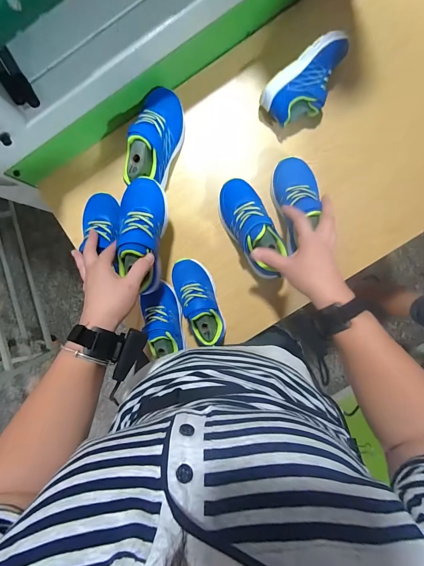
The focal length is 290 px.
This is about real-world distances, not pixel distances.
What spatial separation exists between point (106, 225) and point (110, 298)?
174mm

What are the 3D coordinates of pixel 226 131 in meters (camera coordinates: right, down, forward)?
(0.027, -0.284, 0.543)

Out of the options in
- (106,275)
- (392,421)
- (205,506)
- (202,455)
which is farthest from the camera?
(106,275)

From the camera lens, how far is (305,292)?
41.0 cm

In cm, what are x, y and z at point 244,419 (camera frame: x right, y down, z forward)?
(2.6, 10.8, 22.9)

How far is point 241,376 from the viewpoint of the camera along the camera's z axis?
37.6 centimetres

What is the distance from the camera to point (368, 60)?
20.39 inches

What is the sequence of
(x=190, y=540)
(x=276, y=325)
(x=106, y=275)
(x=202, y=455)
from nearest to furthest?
(x=190, y=540) < (x=202, y=455) < (x=106, y=275) < (x=276, y=325)

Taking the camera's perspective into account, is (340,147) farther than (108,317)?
Yes

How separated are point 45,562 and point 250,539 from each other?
11.6 cm

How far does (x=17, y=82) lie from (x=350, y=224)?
0.58 m

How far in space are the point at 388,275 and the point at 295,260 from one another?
1055mm

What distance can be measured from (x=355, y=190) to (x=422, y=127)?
0.478ft

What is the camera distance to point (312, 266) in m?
0.41

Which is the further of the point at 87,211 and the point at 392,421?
the point at 87,211

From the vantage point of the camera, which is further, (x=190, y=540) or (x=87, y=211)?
(x=87, y=211)

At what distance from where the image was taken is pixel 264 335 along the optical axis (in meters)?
0.58

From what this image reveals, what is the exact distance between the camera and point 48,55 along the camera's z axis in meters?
0.42

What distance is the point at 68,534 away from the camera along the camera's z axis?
6.83 inches

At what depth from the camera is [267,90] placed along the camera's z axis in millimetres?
483

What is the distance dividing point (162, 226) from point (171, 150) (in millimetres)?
147

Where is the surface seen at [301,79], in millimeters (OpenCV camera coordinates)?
(146, -331, 472)

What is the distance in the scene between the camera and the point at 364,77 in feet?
1.70
